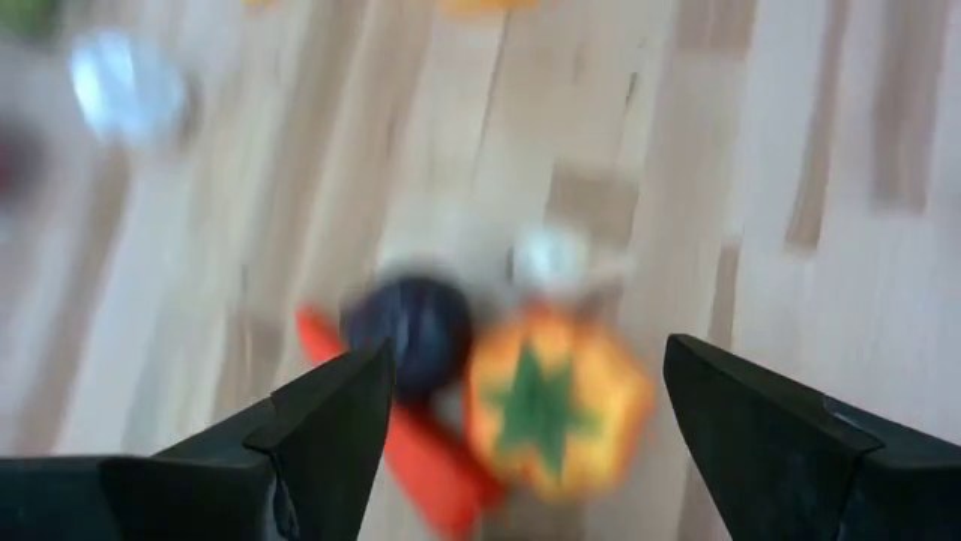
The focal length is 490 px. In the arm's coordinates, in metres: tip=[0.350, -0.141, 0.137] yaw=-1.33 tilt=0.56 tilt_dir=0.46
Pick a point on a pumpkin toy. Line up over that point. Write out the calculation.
Pumpkin toy: pixel (554, 404)
Going straight down, the gripper lands at: (542, 364)
Offset right in the image: about 0.005 m
Offset up in the image: about -0.015 m
Image right, in the arm's axes = (cos(yaw), sin(yaw)) = (cos(-1.33), sin(-1.33)) = (0.238, -0.971)
Image up, in the arm's axes = (-sin(yaw), cos(yaw)) = (0.971, 0.238)
Move = offset right * image right + offset up * image up = 0.005 * (0.238, -0.971) + (-0.015) * (0.971, 0.238) = (-0.013, -0.008) m
Target = tip + move = (0.350, -0.141) + (-0.013, -0.008) = (0.337, -0.149) m
Length of the move = sqrt((-0.013)^2 + (-0.008)^2) = 0.015 m
Lined up before the move (within 0.02 m)? 0.015 < 0.02, so yes
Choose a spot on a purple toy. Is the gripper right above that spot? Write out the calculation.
Purple toy: pixel (409, 326)
Going straight down, the gripper lands at: (542, 364)
Offset right in the image: about -0.055 m
Offset up in the image: about 0.017 m
Image right, in the arm's axes = (cos(yaw), sin(yaw)) = (cos(-1.33), sin(-1.33)) = (0.238, -0.971)
Image up, in the arm's axes = (-sin(yaw), cos(yaw)) = (0.971, 0.238)
Move = offset right * image right + offset up * image up = -0.055 * (0.238, -0.971) + 0.017 * (0.971, 0.238) = (0.003, 0.057) m
Target = tip + move = (0.350, -0.141) + (0.003, 0.057) = (0.353, -0.084) m
Length of the move = sqrt(0.003^2 + 0.057^2) = 0.057 m
Lined up (within 0.02 m)? 0.057 >= 0.02, so no
